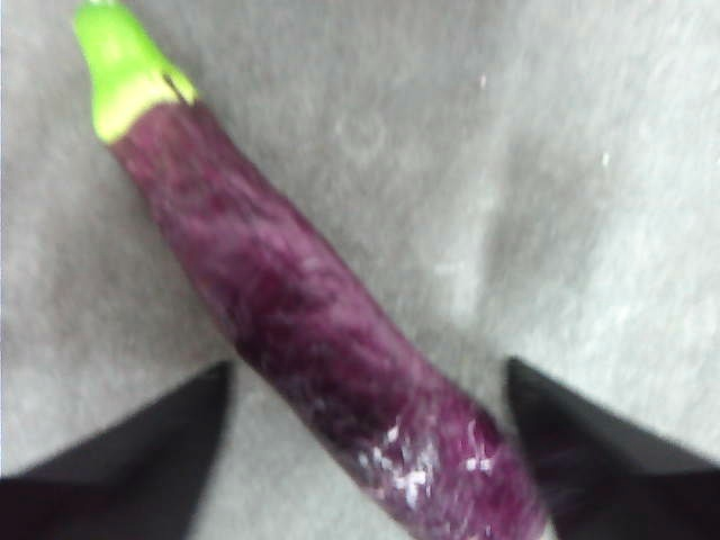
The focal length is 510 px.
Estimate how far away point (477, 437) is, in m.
0.12
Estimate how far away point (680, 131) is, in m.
0.18
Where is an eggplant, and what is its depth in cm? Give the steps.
Pixel: (327, 339)
Edge pixels: (231, 342), (333, 250)
Size in the image = √((333 − 231)² + (342 − 250)²) = 137 px
Actual size ≈ 3.2 cm
Distance = focal length × actual size / size in the image = 510 × 3.2 / 137 = 11.9 cm
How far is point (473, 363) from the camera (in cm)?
16.5
